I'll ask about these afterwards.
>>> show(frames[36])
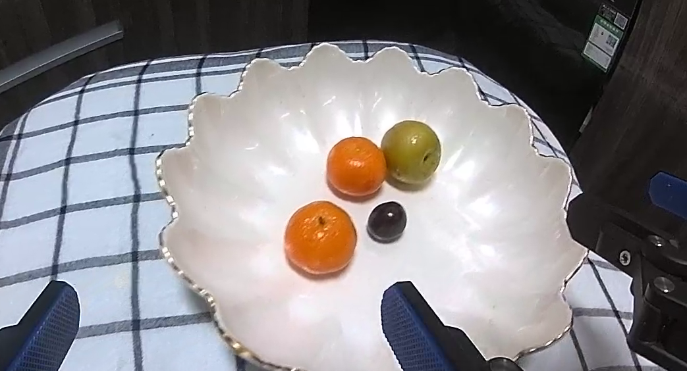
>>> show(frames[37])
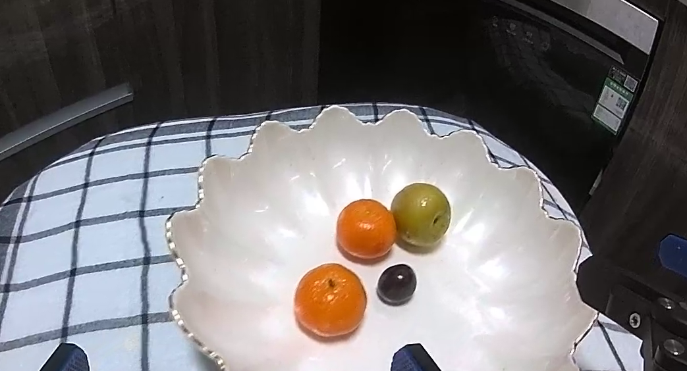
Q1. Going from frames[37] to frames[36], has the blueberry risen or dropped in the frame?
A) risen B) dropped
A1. A

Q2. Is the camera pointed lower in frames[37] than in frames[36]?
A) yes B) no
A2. B

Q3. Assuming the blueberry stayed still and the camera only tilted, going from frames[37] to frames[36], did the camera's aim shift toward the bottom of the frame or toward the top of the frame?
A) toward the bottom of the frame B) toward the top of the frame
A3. A

